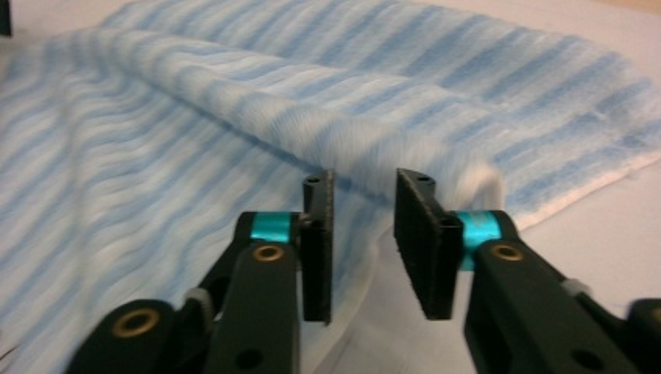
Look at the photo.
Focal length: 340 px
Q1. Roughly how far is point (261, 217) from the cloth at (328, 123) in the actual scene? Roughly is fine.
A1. 6 centimetres.

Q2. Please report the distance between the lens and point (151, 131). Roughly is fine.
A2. 17 centimetres.

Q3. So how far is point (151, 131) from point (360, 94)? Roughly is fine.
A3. 11 centimetres.

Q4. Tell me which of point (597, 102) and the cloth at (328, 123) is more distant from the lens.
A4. Point (597, 102).

